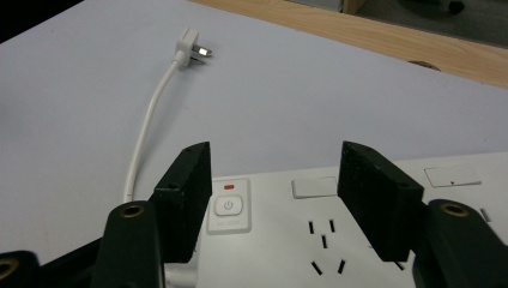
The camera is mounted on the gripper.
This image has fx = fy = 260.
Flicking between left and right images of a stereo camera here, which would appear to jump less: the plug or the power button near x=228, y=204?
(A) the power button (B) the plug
(B)

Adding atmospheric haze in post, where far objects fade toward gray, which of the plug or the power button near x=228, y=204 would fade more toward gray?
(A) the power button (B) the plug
(B)

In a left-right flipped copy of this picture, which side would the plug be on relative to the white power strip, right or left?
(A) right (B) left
(A)

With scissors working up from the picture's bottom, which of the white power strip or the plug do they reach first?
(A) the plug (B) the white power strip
(B)

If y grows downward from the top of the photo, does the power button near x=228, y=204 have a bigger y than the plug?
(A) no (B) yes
(B)

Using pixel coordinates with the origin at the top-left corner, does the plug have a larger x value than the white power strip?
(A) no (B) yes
(A)

